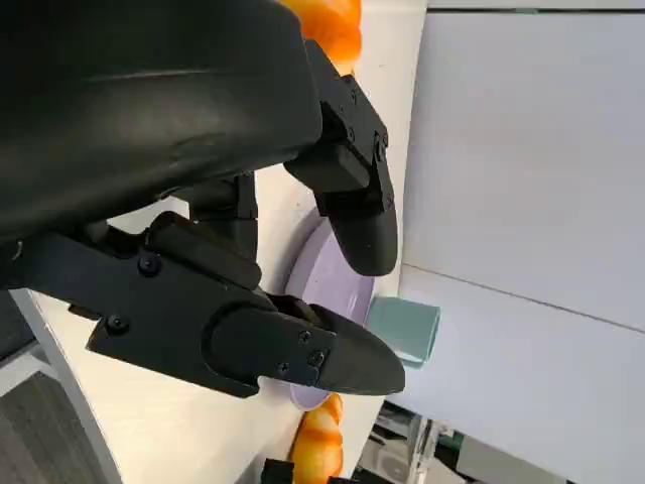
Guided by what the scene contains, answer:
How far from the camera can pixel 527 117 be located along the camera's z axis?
544 millimetres

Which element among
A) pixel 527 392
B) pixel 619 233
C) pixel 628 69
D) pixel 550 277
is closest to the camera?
pixel 628 69

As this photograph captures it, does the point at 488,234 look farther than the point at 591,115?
Yes

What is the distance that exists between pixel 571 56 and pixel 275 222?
1.474 ft

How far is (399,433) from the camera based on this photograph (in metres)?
1.683

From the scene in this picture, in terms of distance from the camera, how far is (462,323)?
2.453 feet

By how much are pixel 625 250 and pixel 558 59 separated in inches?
10.98

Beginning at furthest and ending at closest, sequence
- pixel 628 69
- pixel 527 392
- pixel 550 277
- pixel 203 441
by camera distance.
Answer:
pixel 527 392, pixel 550 277, pixel 628 69, pixel 203 441

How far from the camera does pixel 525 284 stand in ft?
2.132

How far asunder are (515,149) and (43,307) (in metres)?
0.586

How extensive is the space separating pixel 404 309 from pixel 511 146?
28.4 cm

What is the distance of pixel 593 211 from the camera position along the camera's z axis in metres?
0.551

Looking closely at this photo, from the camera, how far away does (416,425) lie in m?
1.555

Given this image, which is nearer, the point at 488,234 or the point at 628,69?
the point at 628,69

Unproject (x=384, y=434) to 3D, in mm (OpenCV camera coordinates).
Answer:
(273, 921, 1903)

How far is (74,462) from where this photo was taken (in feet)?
3.441

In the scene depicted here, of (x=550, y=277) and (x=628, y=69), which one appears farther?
(x=550, y=277)

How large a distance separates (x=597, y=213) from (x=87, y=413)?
0.623m

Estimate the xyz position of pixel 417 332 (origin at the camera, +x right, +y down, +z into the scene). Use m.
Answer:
(0.130, 0.129, 0.575)

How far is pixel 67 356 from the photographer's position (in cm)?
16.5

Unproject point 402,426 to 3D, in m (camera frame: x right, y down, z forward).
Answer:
(0.311, 0.762, 1.645)

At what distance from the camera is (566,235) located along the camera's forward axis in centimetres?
58.3

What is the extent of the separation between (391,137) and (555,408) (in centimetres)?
59.1
